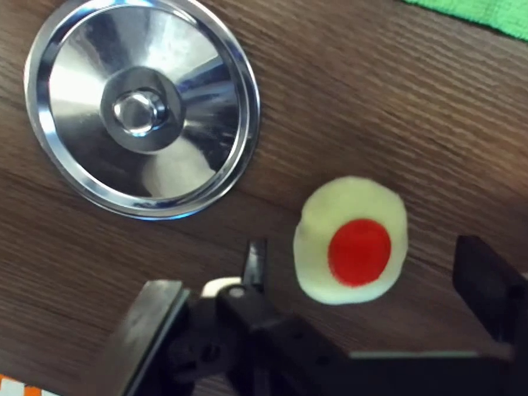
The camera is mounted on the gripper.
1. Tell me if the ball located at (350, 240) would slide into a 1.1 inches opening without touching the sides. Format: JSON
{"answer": false}
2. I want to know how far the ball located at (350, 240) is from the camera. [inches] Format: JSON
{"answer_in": 7}
